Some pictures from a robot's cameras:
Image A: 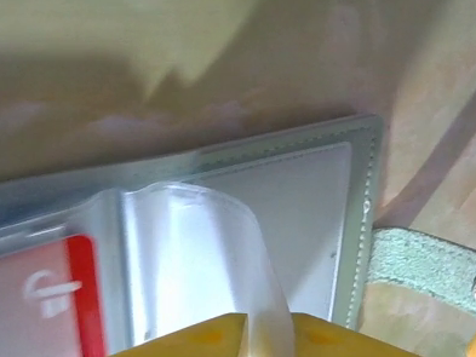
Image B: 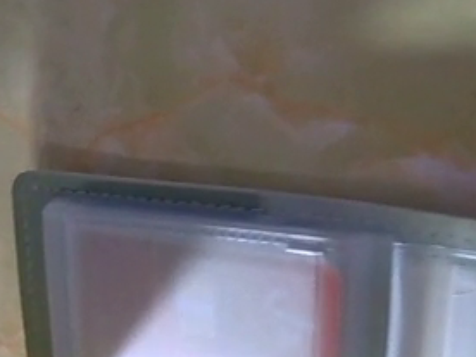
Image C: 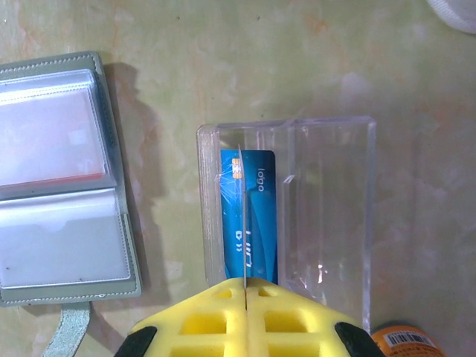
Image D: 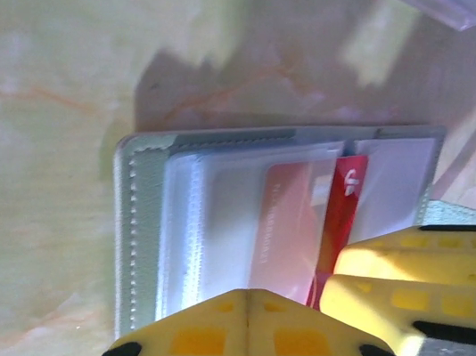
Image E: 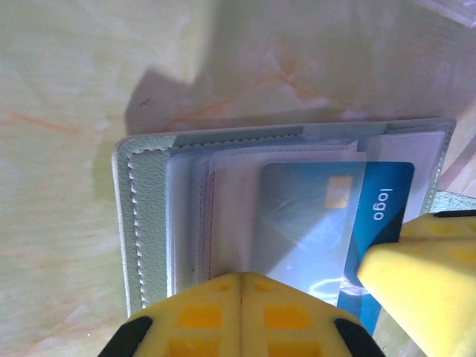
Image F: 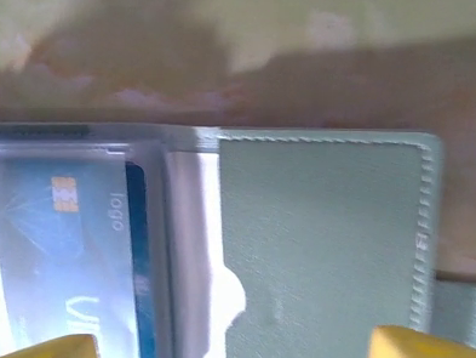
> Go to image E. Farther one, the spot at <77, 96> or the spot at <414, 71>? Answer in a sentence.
Ranking the spot at <77, 96> and the spot at <414, 71> by depth, the farther comes out as the spot at <414, 71>.
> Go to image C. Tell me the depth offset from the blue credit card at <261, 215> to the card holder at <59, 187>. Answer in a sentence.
The extra depth of the card holder at <59, 187> over the blue credit card at <261, 215> is 1.4 in.
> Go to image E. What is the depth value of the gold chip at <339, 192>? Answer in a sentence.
The distance from the camera to the gold chip at <339, 192> is 3.7 in.
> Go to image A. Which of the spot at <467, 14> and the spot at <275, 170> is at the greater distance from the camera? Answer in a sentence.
Comparing the spot at <467, 14> with the spot at <275, 170>, the object at greater depth is the spot at <467, 14>.
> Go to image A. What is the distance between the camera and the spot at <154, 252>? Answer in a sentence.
The picture puts the spot at <154, 252> at a depth of 4.0 in.
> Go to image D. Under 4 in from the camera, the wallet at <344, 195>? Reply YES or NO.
NO
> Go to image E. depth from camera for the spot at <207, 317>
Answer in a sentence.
From the lens, the spot at <207, 317> is about 2.6 in away.
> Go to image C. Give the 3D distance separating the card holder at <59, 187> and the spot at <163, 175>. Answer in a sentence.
The distance of the card holder at <59, 187> from the spot at <163, 175> is about 2.6 in.
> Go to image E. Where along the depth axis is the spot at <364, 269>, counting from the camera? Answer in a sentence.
The distance from the camera to the spot at <364, 269> is 4.1 in.
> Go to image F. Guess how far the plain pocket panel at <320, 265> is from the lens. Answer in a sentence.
The distance between the camera and the plain pocket panel at <320, 265> comes out to 5.5 in.
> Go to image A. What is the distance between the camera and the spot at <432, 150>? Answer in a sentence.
The distance between the lens and the spot at <432, 150> is 6.3 in.
